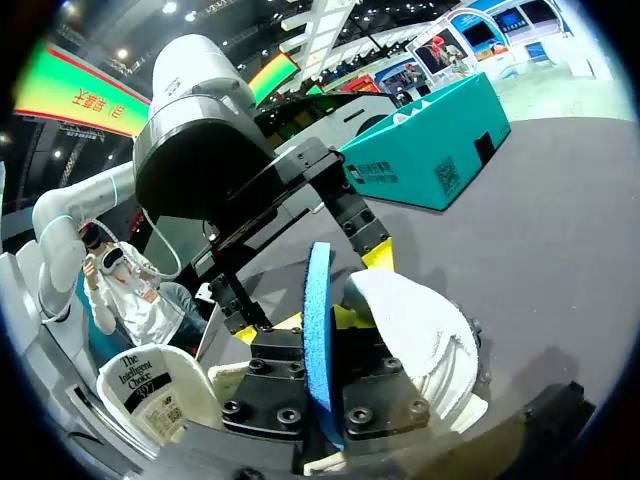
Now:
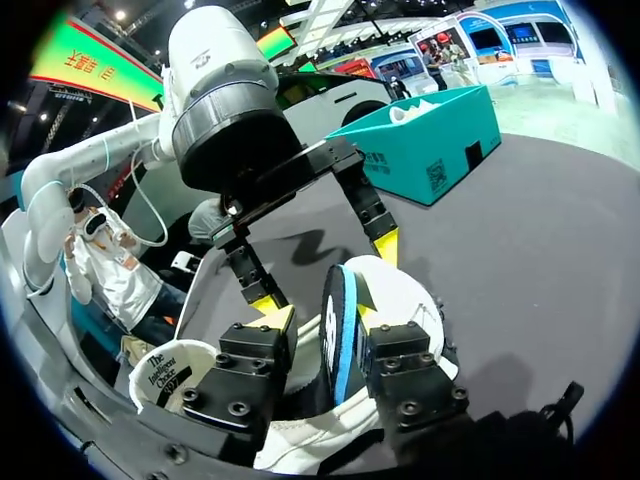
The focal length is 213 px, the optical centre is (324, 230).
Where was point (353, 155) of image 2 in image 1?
[326, 157]
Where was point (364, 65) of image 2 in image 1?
[368, 81]
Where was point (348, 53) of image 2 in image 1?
[351, 71]
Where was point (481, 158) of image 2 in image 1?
[493, 150]
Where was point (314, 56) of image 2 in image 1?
[319, 79]
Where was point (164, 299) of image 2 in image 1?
[186, 330]
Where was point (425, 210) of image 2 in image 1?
[439, 216]
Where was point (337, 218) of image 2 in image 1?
hidden
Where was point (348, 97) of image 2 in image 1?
[356, 115]
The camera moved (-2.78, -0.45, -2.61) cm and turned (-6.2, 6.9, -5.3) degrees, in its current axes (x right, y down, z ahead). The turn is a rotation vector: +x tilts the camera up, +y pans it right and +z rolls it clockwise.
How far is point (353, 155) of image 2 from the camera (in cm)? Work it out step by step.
Match in image 1: (326, 157)
Lens distortion: small
Corrected for the turn = (326, 157) rotated by (6.2, -6.9, 5.3) degrees = (308, 129)
Disparity in x = 308 - 353 = -45 px
Pixels from centre = 308 - 324 = -16 px
Depth = (focal length * move right - pixels from centre * move ahead) / disparity = (213 * (-2.78) - (-16) * (-2.61)) / (-45) = (-592.14 - 41.76) / (-45) = -633.9 / (-45) = 14.1 cm
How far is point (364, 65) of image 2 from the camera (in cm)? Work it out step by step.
Match in image 1: (368, 81)
Lens distortion: too large to triangulate
Estimated depth ≈ 483.3 cm
